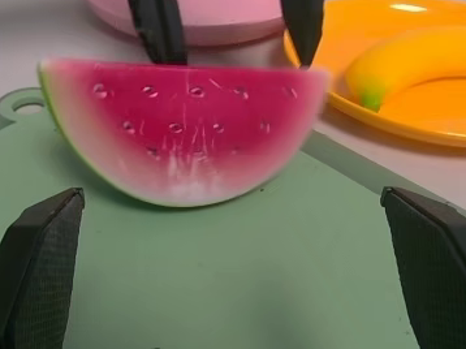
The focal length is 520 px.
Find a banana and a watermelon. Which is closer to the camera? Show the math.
Banana: at (422, 55), depth ≈ 30.6 cm
Watermelon: at (178, 136), depth ≈ 22.9 cm
Depths: 22.9 < 30.6
Closer: watermelon
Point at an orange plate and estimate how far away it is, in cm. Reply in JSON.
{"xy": [456, 111], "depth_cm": 29.8}
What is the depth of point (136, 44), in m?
0.375
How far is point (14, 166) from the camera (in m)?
0.262
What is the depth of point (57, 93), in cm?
21.8
